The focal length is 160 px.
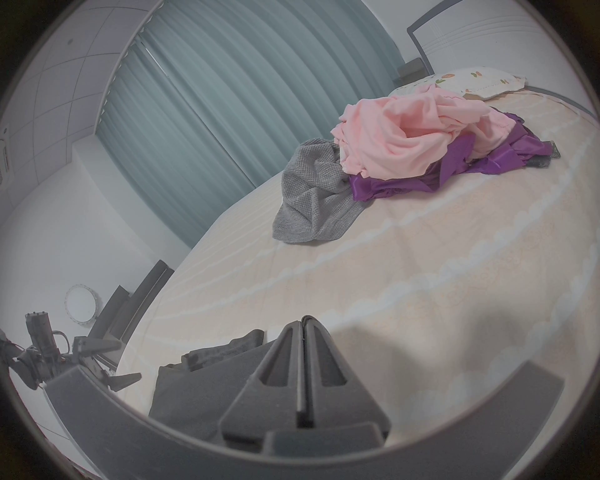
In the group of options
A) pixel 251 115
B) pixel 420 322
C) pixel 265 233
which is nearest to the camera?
pixel 420 322

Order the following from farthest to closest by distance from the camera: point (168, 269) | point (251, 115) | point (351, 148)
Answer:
point (168, 269) > point (251, 115) > point (351, 148)

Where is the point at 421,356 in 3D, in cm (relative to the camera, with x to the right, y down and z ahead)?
(7.3, 6.9, 7.0)

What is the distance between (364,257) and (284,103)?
1434 mm

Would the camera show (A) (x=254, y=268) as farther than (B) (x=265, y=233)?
No

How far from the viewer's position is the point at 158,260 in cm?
185.0

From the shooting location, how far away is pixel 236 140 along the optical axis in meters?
1.271

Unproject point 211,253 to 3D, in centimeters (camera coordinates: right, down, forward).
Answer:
(-31.9, 4.7, 54.6)

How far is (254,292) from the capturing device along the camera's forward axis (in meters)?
0.220

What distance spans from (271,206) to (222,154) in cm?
128.7

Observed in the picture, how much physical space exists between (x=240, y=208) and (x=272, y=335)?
88.9 cm

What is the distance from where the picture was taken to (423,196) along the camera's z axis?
16.0 centimetres

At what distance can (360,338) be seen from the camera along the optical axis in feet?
0.333

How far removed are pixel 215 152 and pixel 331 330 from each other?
176.1 cm

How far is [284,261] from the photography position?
23.1 cm

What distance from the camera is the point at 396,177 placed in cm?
14.7

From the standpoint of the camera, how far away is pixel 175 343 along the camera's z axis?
0.242 metres

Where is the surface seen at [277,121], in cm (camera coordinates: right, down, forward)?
(-18.5, -97.9, 115.1)

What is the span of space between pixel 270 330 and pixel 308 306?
5.0 cm

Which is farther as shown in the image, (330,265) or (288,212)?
(288,212)

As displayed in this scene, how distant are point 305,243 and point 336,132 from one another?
17.4cm

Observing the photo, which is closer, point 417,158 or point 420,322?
point 420,322

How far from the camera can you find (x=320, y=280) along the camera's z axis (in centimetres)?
16.6
